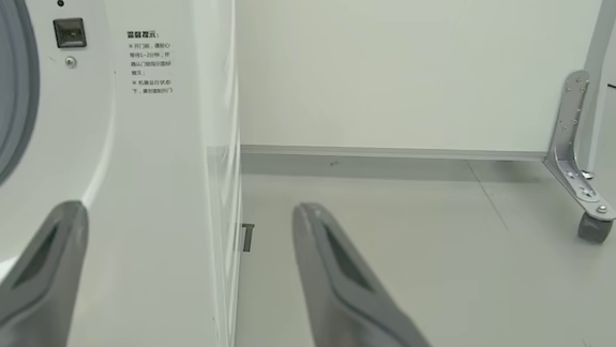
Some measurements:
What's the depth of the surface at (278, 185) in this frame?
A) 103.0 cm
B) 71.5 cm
A
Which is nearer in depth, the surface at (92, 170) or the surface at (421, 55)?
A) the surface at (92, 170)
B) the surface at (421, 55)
A
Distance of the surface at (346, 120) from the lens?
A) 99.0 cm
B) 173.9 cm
A
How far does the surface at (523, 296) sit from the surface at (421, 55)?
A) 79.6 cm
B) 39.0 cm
B
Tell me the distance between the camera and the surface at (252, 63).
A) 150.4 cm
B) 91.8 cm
B
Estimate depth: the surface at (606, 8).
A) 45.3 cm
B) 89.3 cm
B
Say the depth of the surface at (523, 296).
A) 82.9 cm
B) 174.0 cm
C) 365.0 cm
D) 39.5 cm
A
